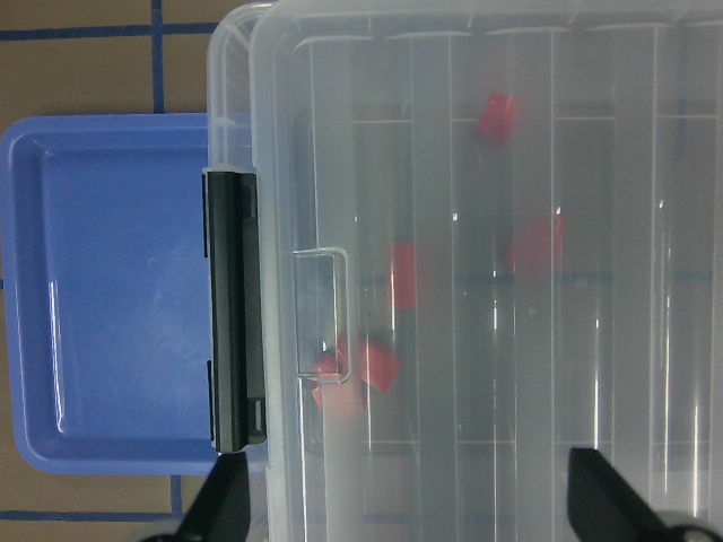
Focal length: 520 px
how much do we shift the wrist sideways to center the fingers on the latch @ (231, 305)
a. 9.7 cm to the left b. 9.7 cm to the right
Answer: a. 9.7 cm to the left
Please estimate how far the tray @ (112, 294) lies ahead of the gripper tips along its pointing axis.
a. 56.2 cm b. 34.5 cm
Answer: b. 34.5 cm
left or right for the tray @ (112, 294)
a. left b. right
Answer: a. left
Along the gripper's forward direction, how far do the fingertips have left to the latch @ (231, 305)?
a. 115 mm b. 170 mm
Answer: b. 170 mm
